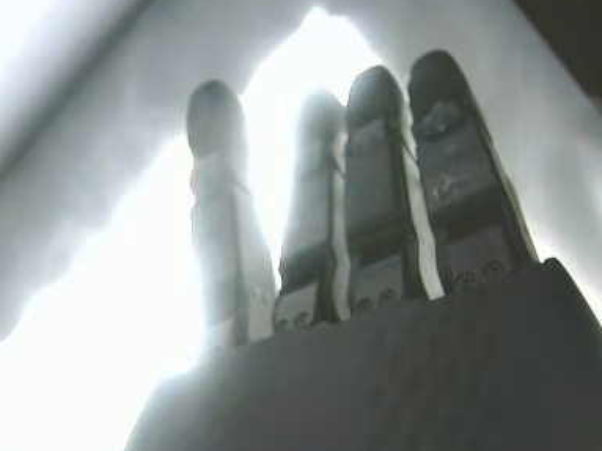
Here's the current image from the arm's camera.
1. i need the depth for the point at (123, 241)
Answer in cm.
43.1
2. Figure out whether the point at (335, 58) or the point at (104, 164) is nearer the camera.
point at (335, 58)
3. What is the Euclidean distance between the point at (123, 241) and the point at (63, 87)? Answer in cm.
13.1
4. How far is the point at (101, 27) from where the picture was taken? Answer in cm.
37.9
5. Checking: how far is the point at (63, 87) from my camera right now? Answer in cm.
41.1
